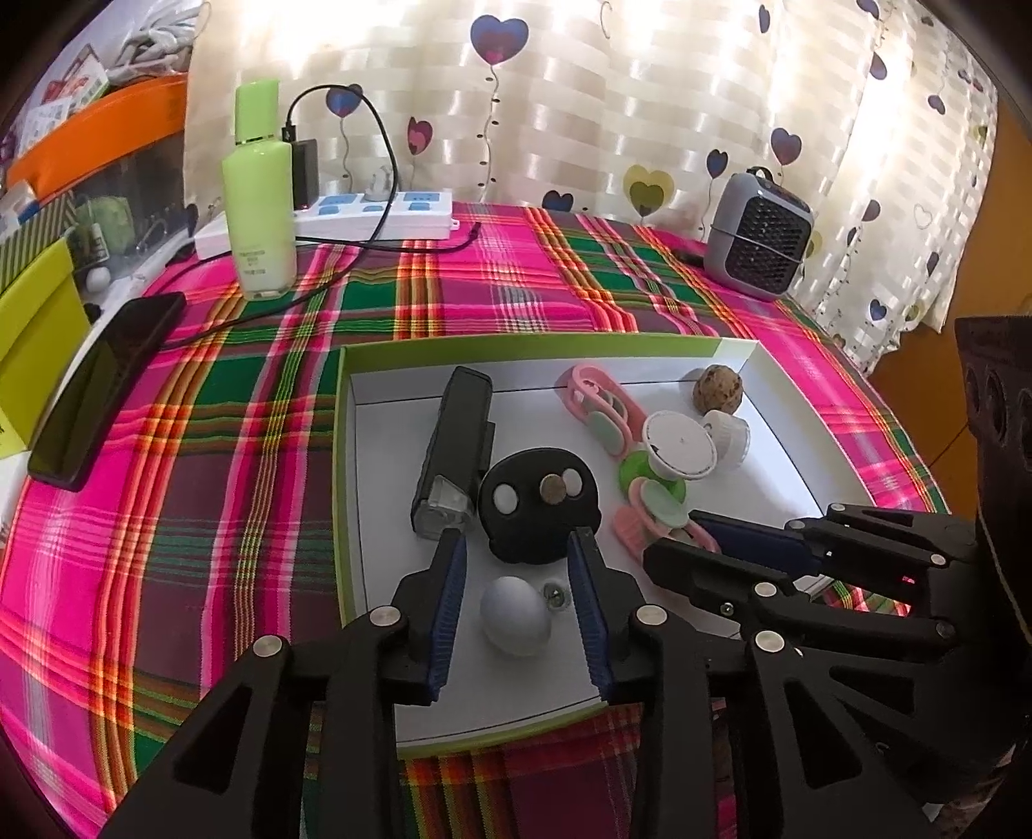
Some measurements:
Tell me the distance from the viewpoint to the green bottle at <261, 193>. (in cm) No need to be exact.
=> 17 centimetres
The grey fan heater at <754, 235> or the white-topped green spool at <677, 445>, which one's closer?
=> the white-topped green spool
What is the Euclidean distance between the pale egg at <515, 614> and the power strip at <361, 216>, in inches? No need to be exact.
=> 13 inches
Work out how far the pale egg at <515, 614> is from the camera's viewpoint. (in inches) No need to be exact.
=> 4 inches
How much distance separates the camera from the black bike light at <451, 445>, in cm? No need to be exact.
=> 14 centimetres
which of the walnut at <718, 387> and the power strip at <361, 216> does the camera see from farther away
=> the power strip
